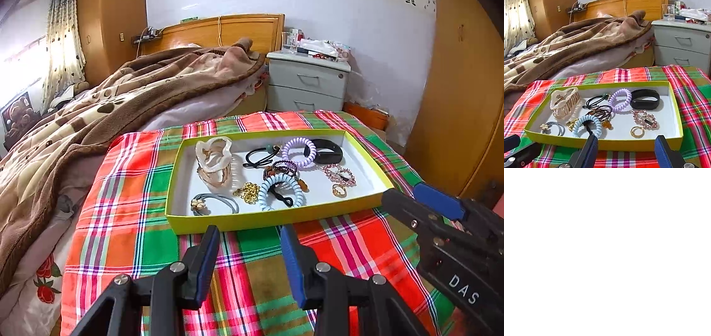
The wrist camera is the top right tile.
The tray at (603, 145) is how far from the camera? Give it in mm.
196
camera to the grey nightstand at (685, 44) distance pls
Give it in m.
0.761
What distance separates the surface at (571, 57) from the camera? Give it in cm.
66.8
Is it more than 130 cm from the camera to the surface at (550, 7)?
yes
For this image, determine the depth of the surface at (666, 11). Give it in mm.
824
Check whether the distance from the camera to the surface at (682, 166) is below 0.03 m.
no
